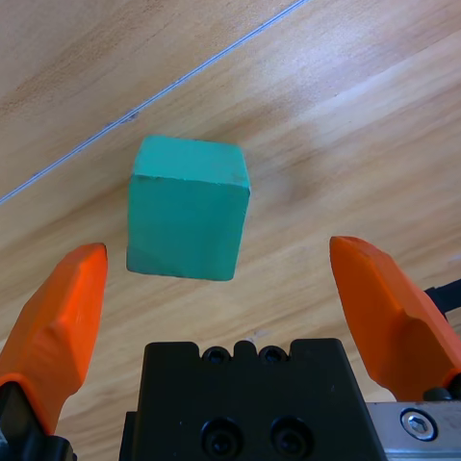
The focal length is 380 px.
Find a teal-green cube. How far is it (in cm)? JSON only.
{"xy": [189, 207], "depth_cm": 12.7}
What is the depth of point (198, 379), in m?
0.070
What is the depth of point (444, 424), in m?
0.065
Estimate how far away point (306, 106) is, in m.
0.148
